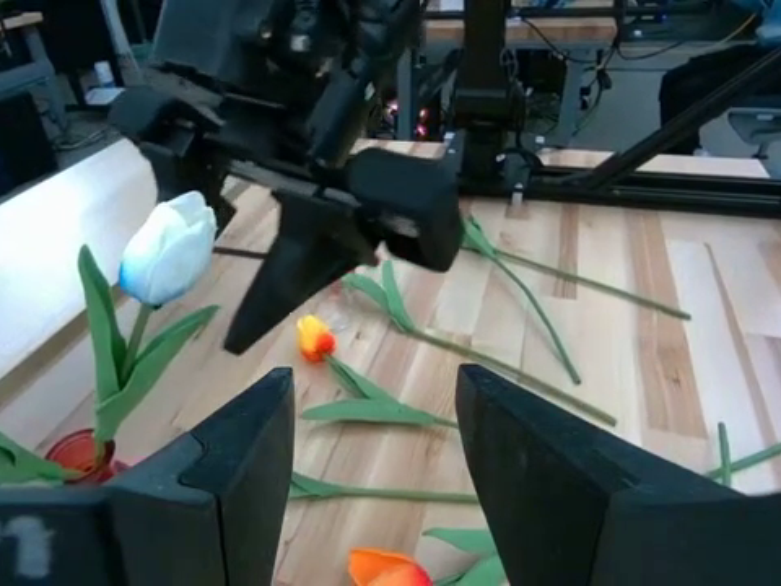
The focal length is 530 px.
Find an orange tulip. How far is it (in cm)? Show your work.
Location: (316, 339)
Opposite edges: (298, 324), (328, 354)
Span in the image = sqrt((328 - 298)^2 + (354 - 324)^2) = 42 px
Real span: about 3.7 cm
Distance from the camera = focal length * real span / span in the image = 530 * 3.7 / 42 = 46.7 cm
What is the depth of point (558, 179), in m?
0.679
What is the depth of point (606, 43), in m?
1.569
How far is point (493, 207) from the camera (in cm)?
68.2
